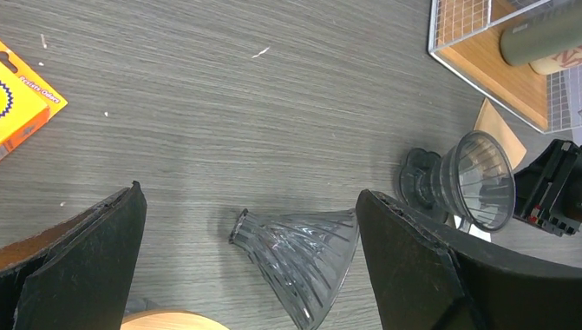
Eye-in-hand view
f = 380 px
Q1. Does the camera see point (115,148) from a shorter distance than point (497,103)?
(A) Yes
(B) No
A1. A

Q2. What's the range from the camera to point (332,168)?
(A) 0.061 meters
(B) 0.212 meters
(C) 0.393 meters
(D) 0.114 meters
A2. C

Q3. Of point (75,311) and point (577,10), which sits deeper in the scene?
(A) point (75,311)
(B) point (577,10)
A3. B

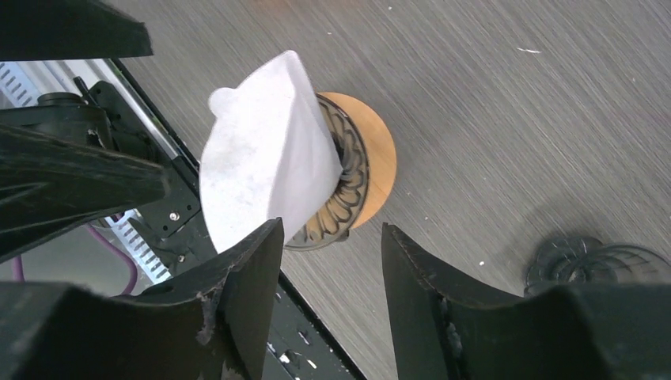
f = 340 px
Q4. What's the range from the camera to point (274,323)?
(A) 0.612 meters
(B) 0.414 meters
(C) 0.905 meters
(D) 0.280 meters
A4. B

